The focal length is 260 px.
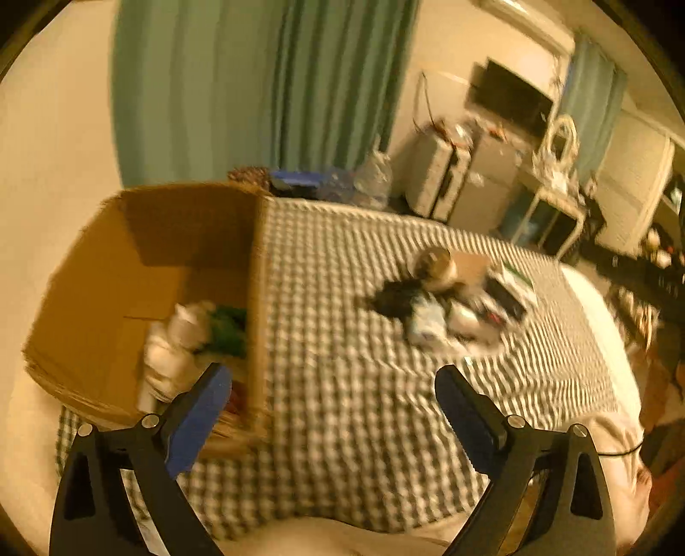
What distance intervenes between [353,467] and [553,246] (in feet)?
8.89

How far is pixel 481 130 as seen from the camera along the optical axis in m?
1.31

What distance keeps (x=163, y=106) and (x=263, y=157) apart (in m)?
1.31

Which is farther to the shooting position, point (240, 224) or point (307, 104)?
point (307, 104)

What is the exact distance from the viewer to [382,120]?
163.6 cm

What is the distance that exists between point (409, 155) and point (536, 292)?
1.65m

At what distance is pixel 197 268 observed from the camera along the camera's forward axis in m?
0.35

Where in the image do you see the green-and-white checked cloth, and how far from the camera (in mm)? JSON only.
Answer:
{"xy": [343, 427], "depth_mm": 246}

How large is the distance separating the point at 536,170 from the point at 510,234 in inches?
23.54

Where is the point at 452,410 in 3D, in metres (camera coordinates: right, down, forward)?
(0.045, 0.046, 0.085)

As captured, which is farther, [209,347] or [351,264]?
[351,264]

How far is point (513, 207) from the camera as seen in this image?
5.677 feet

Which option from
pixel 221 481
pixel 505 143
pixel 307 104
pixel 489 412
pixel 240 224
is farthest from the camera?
pixel 307 104

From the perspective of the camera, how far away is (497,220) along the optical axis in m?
1.73

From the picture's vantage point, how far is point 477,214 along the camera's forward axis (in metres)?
1.65

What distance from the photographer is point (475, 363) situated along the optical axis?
33.1 centimetres

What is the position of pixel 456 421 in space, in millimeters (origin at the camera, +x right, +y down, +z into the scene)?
(45, 49, 81)

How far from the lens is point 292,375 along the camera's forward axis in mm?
280

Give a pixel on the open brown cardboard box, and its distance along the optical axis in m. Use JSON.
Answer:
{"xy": [141, 273], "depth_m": 0.326}
